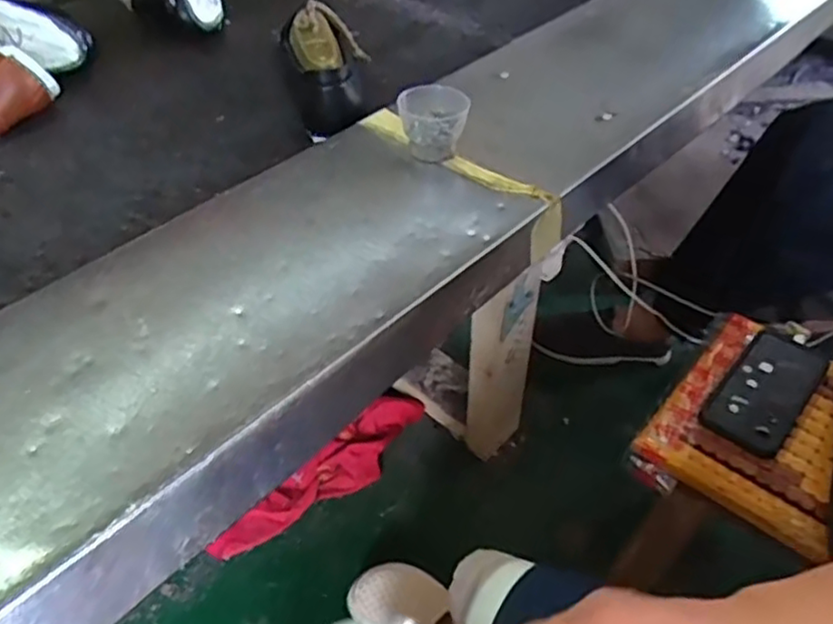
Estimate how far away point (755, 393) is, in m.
0.716
